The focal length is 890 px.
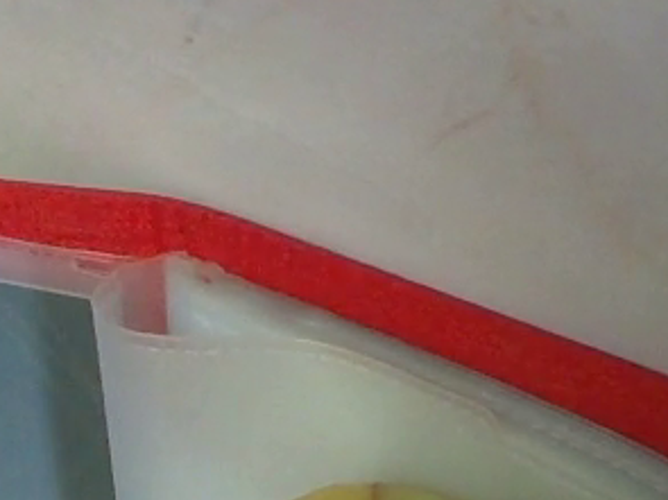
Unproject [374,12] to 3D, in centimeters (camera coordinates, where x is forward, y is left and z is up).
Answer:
(8.5, -0.4, 2.3)

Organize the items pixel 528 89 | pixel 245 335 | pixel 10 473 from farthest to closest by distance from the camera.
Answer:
pixel 10 473
pixel 245 335
pixel 528 89

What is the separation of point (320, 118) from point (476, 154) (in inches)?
0.73

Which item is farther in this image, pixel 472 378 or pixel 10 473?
pixel 10 473

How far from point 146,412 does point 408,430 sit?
0.038 meters

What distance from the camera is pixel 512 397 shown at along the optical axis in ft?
0.285

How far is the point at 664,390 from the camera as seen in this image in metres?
0.079

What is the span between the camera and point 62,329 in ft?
0.376

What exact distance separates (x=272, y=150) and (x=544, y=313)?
0.035m

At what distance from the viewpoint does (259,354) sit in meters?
0.100

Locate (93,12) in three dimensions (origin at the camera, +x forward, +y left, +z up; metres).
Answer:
(0.109, 0.029, 0.029)

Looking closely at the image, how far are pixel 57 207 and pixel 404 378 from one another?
0.049m

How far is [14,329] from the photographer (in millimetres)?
117

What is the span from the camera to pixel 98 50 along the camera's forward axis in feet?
0.362

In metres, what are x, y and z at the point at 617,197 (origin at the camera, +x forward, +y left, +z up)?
(0.076, -0.025, 0.005)

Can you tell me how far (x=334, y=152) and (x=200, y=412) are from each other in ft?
0.120

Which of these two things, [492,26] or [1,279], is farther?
[1,279]

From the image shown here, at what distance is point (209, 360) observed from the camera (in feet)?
0.343

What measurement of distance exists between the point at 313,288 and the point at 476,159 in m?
0.026

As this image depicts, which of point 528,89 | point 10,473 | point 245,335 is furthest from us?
point 10,473

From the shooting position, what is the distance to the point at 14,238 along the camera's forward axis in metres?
0.113

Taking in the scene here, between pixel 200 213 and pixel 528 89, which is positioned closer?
pixel 528 89

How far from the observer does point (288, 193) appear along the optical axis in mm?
99
